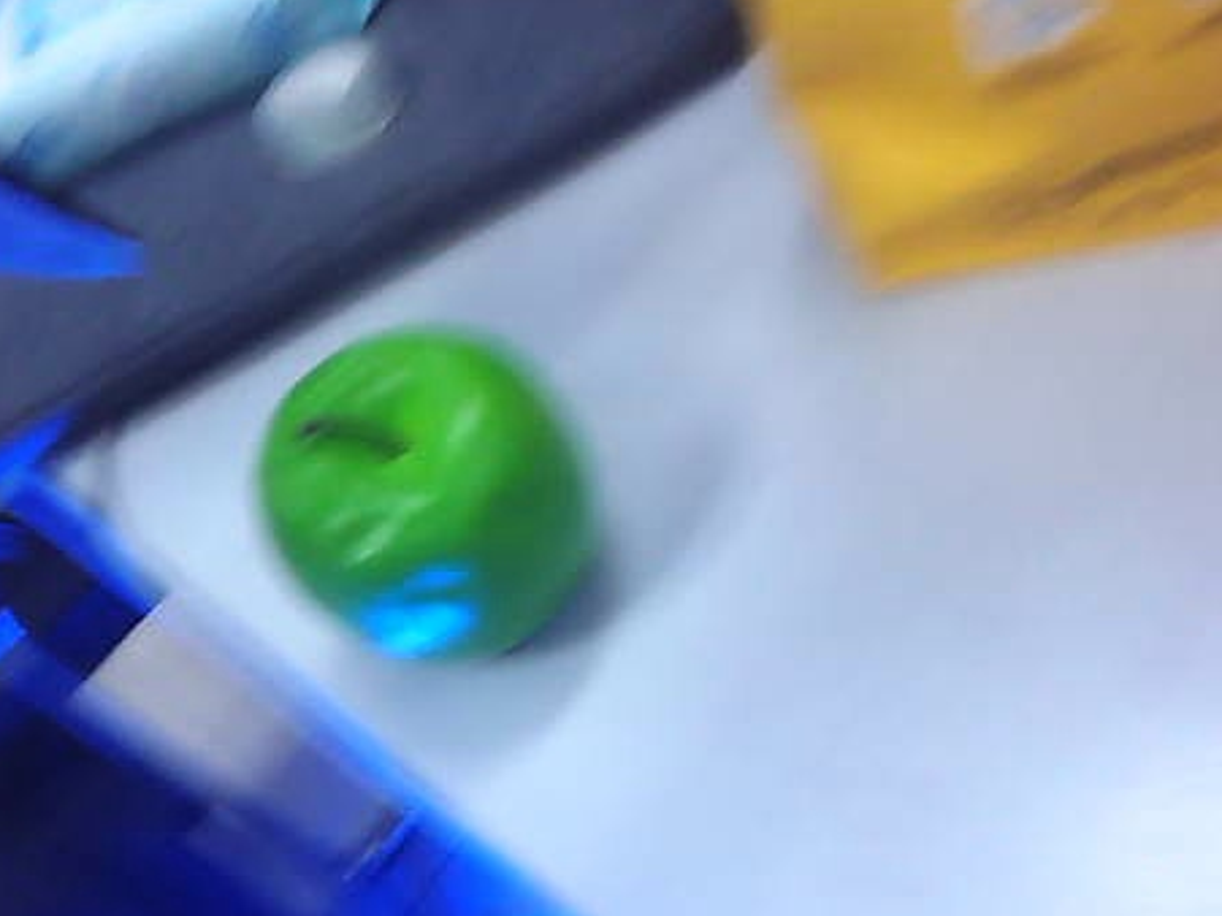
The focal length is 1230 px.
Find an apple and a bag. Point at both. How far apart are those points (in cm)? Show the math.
Apple: pixel (426, 494), depth ~ 27.0 cm
Bag: pixel (1093, 47), depth ~ 24.9 cm
Difference in the image plane ~ 16.4 cm
Depth difference = 27.0 - 24.9 = 2.1 cm
Distance = sqrt(difference in the image plane**2 + depth difference**2) = sqrt(16.4**2 + 2.1**2) = 16.5 cm
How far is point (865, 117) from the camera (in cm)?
28.8
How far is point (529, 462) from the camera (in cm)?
27.9
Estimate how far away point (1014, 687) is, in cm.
25.8
